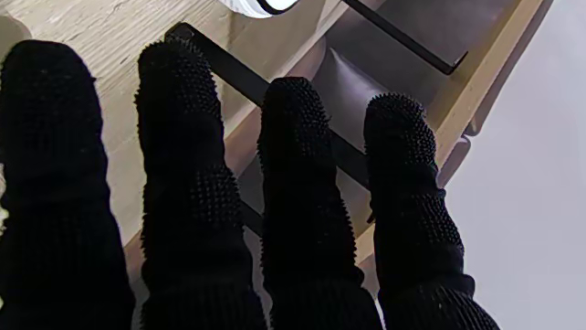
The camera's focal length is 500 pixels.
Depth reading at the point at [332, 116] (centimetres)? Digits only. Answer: 56.8
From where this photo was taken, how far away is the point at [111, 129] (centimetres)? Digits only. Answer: 30.3
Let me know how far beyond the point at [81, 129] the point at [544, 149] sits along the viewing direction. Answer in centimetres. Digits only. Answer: 46.3
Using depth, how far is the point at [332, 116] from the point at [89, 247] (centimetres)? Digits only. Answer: 48.7
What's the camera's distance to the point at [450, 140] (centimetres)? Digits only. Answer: 27.9
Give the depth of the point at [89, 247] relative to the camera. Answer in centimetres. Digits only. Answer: 9.3
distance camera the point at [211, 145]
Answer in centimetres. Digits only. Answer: 9.9
